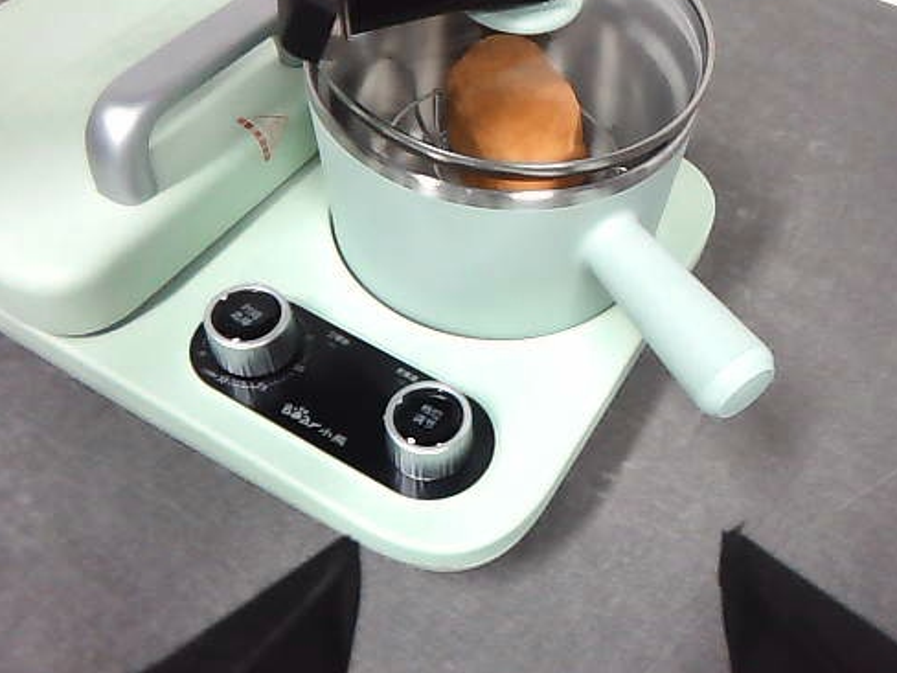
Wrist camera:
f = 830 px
How far forward along the gripper's pointing direction does the potato sit relative to the gripper's fingertips? I need it in metres.
0.234 m.
Tell me the up/down offset of the potato relative to the end effector's line of sight in the wrist image. I need it in metres.
0.050 m up.
Left/right offset of the potato with respect to the end effector? I need it in metres.
0.011 m to the left.
